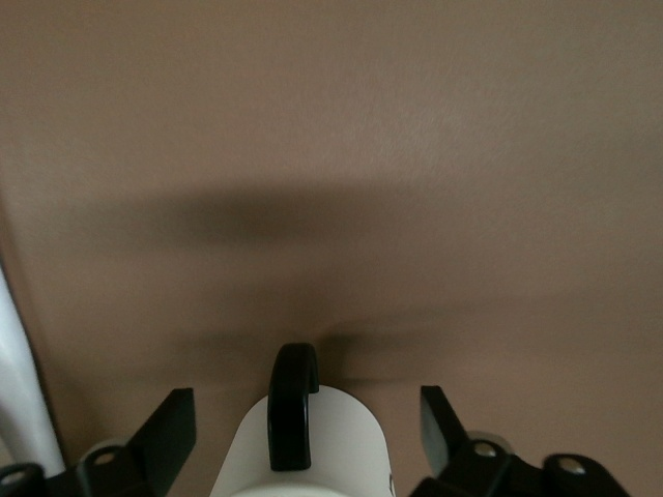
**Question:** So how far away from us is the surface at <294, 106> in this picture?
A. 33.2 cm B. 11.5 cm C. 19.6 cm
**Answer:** C

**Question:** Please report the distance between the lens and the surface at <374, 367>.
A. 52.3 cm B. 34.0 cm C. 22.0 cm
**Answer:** C

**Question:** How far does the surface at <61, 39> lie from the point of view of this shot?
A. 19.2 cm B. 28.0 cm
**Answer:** A

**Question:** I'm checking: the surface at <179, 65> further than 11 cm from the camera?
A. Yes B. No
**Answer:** A

